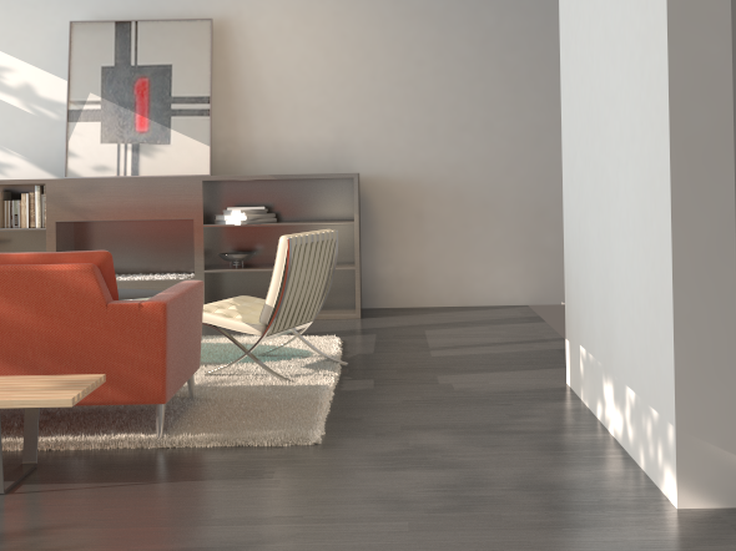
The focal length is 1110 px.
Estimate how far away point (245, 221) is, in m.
8.996
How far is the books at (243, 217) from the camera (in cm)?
901.6
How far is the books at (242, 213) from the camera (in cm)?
901.6
